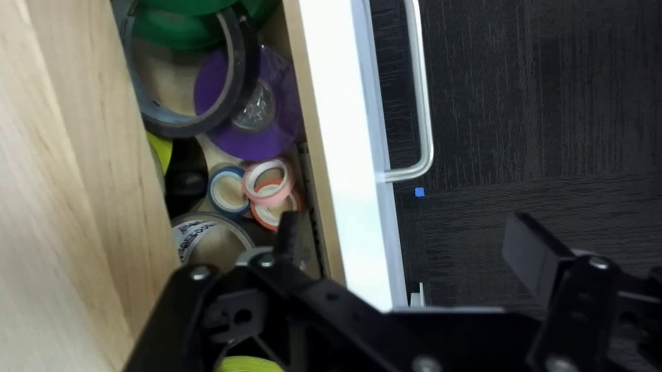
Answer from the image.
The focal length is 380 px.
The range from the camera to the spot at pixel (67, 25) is 11.7 cm.
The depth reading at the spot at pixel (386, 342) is 7.5 cm.
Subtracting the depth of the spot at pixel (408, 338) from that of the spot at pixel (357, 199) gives 8.4 cm.
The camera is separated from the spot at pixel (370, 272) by 16.7 cm.
